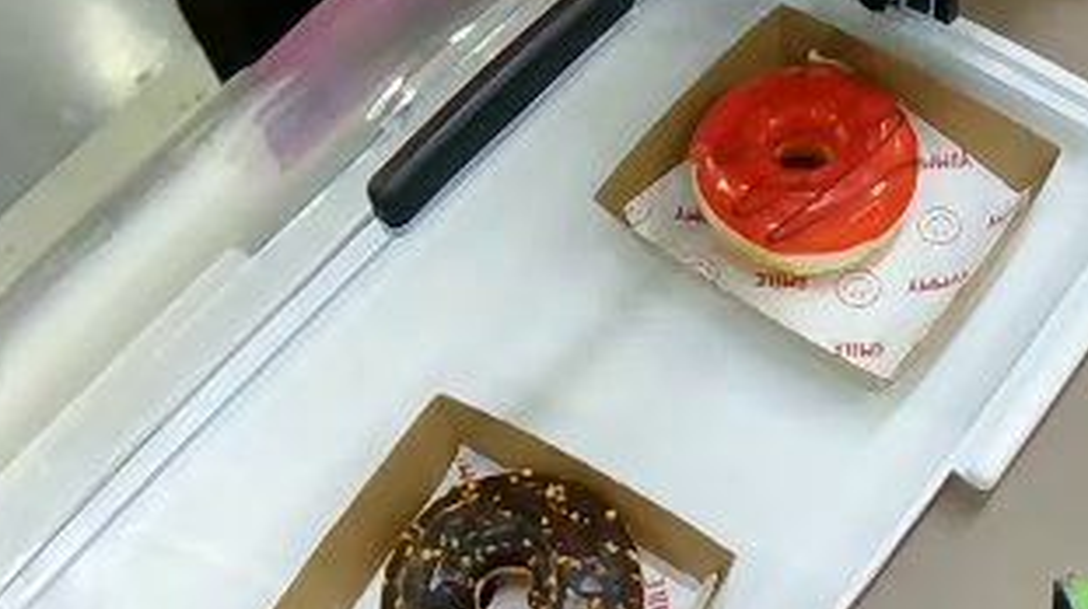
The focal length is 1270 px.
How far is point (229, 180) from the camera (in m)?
0.345
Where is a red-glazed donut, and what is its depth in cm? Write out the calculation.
Pixel: (806, 152)
Endpoints: (694, 169), (918, 169)
Apparent size = 918 - 694 = 224 px
True size ≈ 8.9 cm
Distance = focal length × true size / apparent size = 1270 × 8.9 / 224 = 50.5 cm
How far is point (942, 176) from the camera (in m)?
0.514
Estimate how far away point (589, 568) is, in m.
0.413
